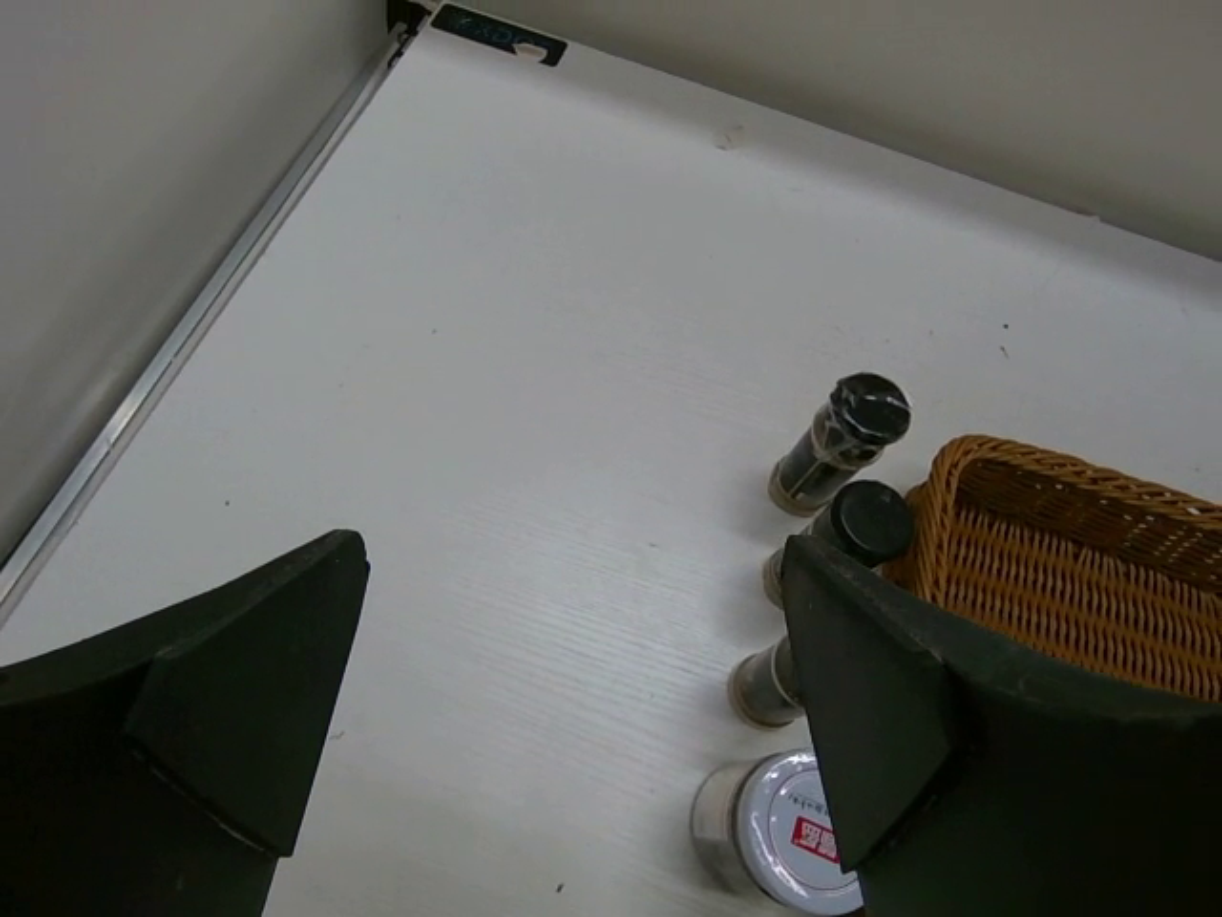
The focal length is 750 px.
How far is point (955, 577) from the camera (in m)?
0.45
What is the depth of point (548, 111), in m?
0.59
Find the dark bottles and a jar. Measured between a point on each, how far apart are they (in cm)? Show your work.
Dark bottles: at (841, 436), depth: about 38.0 cm
Jar: at (787, 833), depth: about 29.2 cm
Difference across the image: about 16.7 cm
Depth difference = 38.0 - 29.2 = 8.8 cm
Distance = sqrt(difference across the image^2 + depth difference^2) = sqrt(16.7^2 + 8.8^2) = 18.9 cm
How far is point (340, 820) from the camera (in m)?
0.36
